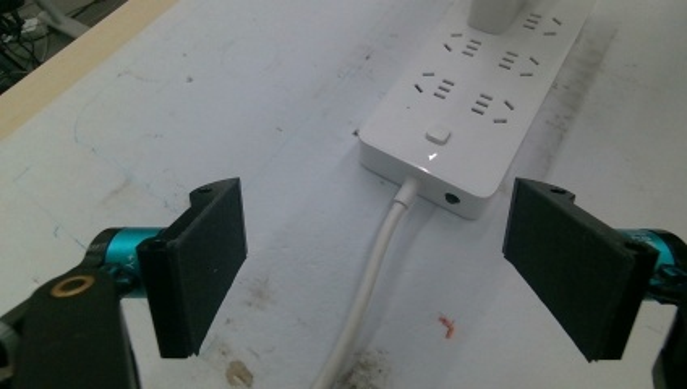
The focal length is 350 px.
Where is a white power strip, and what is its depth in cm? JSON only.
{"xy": [444, 130], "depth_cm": 20.5}
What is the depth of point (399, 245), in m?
0.20
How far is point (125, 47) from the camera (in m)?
0.32
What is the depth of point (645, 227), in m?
0.20
